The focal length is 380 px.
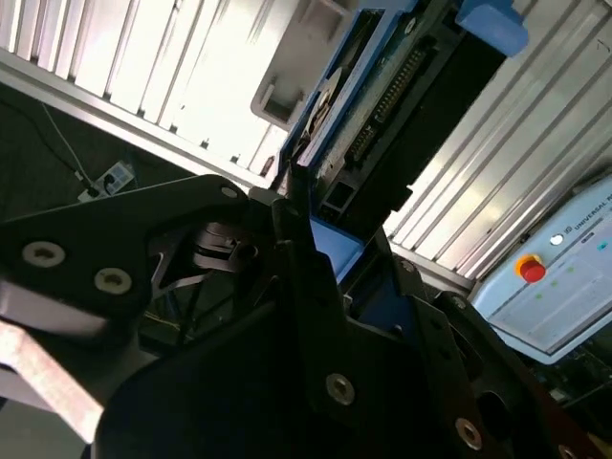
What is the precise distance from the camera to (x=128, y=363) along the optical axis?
0.07 meters

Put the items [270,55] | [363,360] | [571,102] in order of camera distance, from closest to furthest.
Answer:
[363,360]
[270,55]
[571,102]

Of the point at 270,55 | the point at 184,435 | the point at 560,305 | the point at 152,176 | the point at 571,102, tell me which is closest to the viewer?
the point at 184,435

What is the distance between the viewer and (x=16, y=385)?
0.07m

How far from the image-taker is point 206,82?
0.43 meters

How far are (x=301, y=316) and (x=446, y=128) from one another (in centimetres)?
7.4

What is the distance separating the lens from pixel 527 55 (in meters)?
0.42

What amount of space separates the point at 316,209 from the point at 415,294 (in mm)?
42

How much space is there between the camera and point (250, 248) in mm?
109

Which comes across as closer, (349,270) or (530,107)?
(349,270)

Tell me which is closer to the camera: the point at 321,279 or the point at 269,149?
the point at 321,279

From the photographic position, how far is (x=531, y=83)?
0.43 meters

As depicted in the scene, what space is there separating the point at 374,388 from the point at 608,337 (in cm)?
220.8

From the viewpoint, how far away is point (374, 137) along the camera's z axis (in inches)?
4.69

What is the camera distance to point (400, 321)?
0.10 m

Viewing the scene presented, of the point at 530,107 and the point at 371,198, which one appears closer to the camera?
the point at 371,198

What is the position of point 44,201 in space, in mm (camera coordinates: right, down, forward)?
(-972, -99, 1405)

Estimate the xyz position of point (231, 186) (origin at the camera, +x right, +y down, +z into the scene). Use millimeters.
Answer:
(-21, -12, 111)

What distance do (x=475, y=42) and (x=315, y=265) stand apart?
0.242 ft

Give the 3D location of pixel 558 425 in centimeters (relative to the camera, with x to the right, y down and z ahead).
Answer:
(5.8, 4.5, 8.6)

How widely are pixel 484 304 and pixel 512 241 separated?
9.9 centimetres

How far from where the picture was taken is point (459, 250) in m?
0.55

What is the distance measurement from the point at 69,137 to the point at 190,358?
1.50 metres
